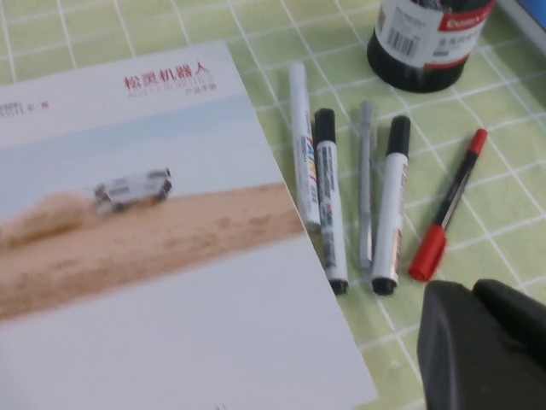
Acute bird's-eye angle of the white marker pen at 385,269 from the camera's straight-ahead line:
7°
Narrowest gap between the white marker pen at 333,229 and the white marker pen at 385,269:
0.6in
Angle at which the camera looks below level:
59°
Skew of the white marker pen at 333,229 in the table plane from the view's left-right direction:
90°
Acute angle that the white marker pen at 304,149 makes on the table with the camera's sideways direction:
88°
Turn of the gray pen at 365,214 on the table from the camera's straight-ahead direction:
1°
